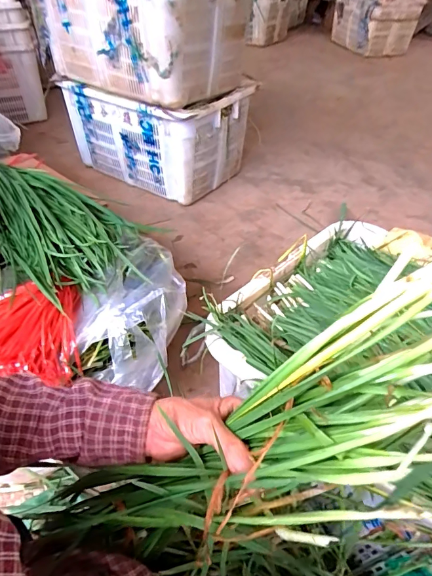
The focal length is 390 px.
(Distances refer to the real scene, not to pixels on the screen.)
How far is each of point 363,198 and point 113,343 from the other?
50.87 inches

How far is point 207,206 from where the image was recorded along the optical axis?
5.111 feet

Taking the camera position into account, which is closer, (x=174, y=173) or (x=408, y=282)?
(x=408, y=282)

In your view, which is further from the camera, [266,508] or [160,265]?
[160,265]

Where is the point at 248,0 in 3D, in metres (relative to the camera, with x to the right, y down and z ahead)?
(0.100, -0.880, 1.265)

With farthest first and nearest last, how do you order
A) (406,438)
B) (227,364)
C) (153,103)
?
(153,103) > (227,364) > (406,438)

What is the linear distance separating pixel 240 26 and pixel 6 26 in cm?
92.2

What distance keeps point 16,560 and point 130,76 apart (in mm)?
1247

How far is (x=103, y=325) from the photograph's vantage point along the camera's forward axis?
78.7cm

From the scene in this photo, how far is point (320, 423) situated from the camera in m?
0.286

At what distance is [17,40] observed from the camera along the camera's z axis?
159.9cm

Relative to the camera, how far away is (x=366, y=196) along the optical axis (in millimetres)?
1668

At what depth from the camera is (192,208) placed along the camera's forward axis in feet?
5.104

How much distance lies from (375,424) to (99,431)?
0.228 meters

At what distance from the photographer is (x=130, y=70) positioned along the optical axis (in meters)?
1.174

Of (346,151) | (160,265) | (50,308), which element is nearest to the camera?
(50,308)

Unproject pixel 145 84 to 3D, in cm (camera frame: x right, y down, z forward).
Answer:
(-20.7, -59.6, 119.0)

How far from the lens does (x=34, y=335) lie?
0.753 m

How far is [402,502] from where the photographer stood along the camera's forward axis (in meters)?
0.428

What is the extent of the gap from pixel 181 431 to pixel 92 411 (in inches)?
3.31

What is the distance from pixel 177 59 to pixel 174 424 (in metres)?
1.123

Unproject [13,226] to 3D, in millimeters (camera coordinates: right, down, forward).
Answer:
(-448, -134, 874)

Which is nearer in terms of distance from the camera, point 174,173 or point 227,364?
point 227,364
